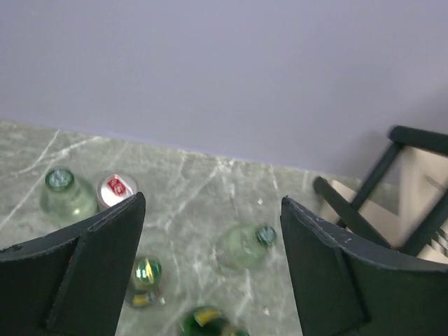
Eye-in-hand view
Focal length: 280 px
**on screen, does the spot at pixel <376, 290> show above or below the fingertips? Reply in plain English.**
The spot at pixel <376, 290> appears below the fingertips in the camera image.

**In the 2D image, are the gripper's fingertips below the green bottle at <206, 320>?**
No.

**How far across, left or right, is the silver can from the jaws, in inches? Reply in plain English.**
Measured sideways from the fingers, the position of the silver can is 4.9 inches left.

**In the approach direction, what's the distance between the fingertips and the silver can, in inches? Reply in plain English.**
The approach-axis offset between the TCP and the silver can is 4.6 inches.

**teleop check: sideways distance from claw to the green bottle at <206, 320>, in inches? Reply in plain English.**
The lateral offset of the green bottle at <206, 320> from the gripper fingertips is 0.5 inches left.

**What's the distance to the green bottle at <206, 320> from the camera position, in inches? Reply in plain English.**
The green bottle at <206, 320> appears at a camera distance of 12.5 inches.

